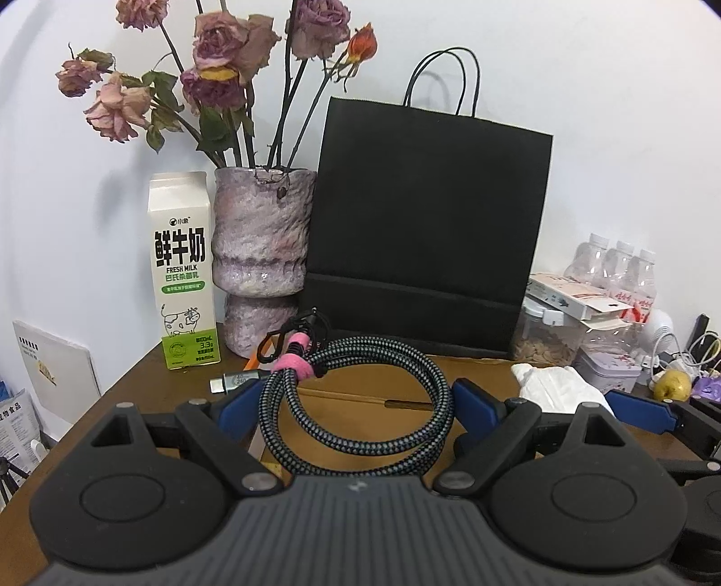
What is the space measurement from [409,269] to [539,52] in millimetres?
395

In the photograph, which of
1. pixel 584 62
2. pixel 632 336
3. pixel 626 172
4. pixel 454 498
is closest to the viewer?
pixel 454 498

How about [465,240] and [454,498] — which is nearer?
[454,498]

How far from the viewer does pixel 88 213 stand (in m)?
0.480

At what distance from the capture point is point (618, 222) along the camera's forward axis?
1.374 feet

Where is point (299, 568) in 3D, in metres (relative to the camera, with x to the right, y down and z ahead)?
(-0.009, 0.039, 0.037)

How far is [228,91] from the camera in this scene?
240 millimetres

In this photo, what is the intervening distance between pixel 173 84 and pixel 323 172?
0.759 ft

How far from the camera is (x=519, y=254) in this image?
1.114 feet

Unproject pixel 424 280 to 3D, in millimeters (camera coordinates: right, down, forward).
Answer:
(72, -22, 367)

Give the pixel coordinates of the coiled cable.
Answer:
[360, 405]

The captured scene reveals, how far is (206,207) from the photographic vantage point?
0.327 metres

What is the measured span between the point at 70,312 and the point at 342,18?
789mm

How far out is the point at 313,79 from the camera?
0.391 meters

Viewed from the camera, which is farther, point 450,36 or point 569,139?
point 569,139

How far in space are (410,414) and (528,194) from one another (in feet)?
0.889

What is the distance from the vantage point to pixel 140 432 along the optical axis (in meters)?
0.070

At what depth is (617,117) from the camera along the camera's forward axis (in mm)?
357
